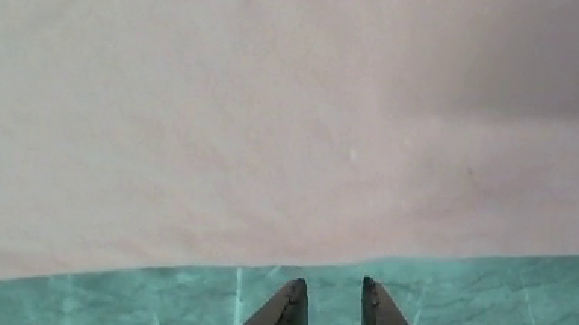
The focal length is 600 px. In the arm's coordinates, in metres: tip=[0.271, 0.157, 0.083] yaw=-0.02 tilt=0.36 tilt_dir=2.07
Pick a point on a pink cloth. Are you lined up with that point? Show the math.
Pink cloth: pixel (145, 62)
Spot straight below the gripper: (378, 166)
Gap right in the picture ~ -0.082 m
Gap up in the picture ~ 0.033 m
Picture right, in the arm's axes = (cos(yaw), sin(yaw)) = (cos(-0.02), sin(-0.02)) = (1.000, -0.020)
Picture up, in the arm's axes = (-sin(yaw), cos(yaw)) = (0.020, 1.000)
Move = gap right * picture right + gap up * picture up = -0.082 * (1.000, -0.020) + 0.033 * (0.020, 1.000) = (-0.081, 0.035) m
Target = tip + move = (0.271, 0.157) + (-0.081, 0.035) = (0.190, 0.192) m
Distance to move = sqrt((-0.081)**2 + 0.035**2) = 0.088 m
Lined up (within 0.02 m)? 0.088 >= 0.02, so no
